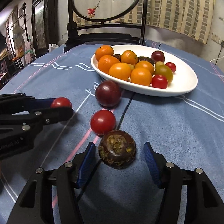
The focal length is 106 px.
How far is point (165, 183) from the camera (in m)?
0.06
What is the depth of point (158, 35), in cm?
73.7
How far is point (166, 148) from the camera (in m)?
0.12
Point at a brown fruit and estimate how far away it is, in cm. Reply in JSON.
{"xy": [116, 149], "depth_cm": 10.3}
